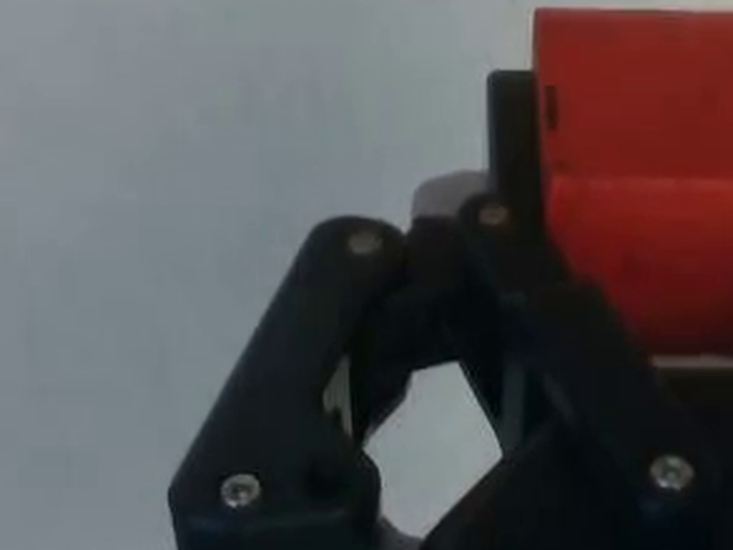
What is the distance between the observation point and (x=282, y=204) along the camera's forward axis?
0.454 metres

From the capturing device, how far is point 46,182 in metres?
0.454

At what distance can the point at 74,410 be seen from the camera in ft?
1.649

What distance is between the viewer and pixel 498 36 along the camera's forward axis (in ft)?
1.377

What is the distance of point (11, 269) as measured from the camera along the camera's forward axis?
1.548 feet

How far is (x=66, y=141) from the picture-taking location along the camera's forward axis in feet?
1.463

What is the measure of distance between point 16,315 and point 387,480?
13.1 centimetres

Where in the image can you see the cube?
(711, 172)

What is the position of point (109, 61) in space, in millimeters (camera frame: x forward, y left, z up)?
(430, 70, 58)

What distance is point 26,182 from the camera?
0.454m

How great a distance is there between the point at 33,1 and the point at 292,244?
0.327ft

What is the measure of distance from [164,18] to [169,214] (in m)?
0.063

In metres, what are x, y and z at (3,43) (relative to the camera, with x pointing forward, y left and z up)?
(0.429, 0.097, 0.062)

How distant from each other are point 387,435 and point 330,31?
145mm

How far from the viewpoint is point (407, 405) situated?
19.52 inches

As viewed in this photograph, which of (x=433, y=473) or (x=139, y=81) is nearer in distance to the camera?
(x=139, y=81)
